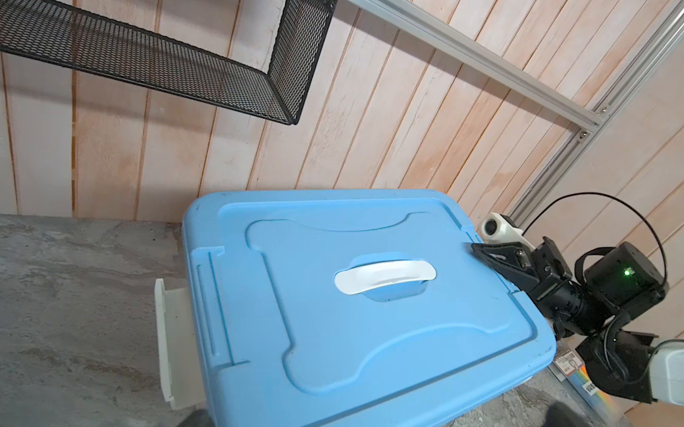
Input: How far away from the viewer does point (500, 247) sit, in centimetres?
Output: around 39.8 centimetres
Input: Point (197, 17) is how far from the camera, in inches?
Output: around 16.2 inches
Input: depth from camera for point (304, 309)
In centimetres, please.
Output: around 27.9 centimetres
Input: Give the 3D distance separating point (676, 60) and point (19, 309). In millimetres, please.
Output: around 1113 millimetres
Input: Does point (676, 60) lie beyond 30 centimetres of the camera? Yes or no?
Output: yes
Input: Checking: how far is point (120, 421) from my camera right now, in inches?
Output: around 13.5 inches
